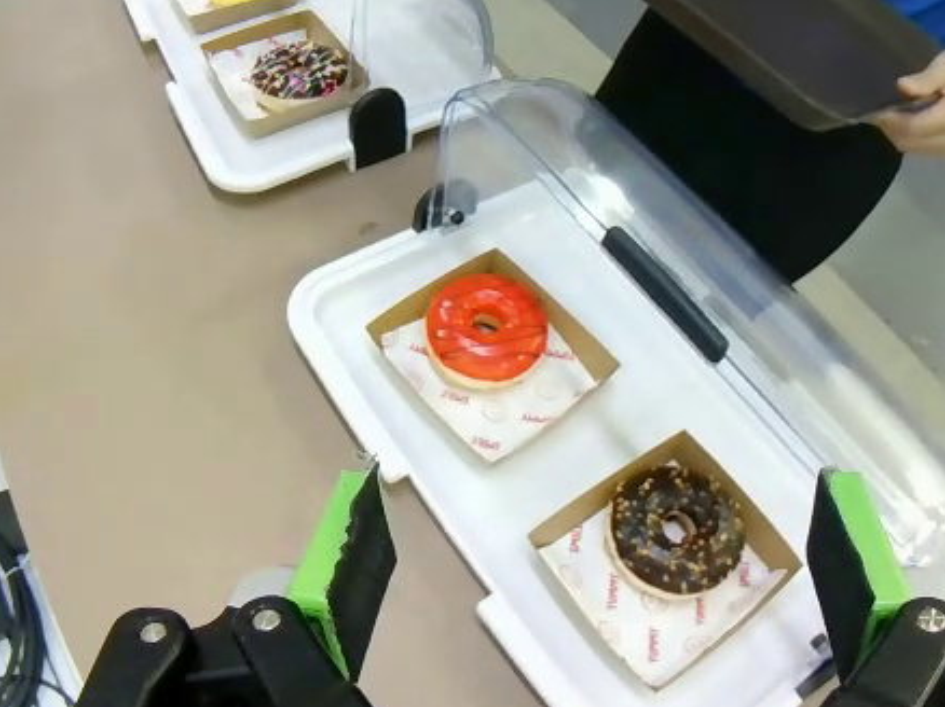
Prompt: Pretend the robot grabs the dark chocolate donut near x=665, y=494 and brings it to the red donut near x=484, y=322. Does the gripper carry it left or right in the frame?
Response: Left.

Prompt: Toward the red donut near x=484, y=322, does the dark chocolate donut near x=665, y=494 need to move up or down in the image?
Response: Up.

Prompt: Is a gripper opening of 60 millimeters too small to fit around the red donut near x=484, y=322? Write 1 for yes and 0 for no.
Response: 1

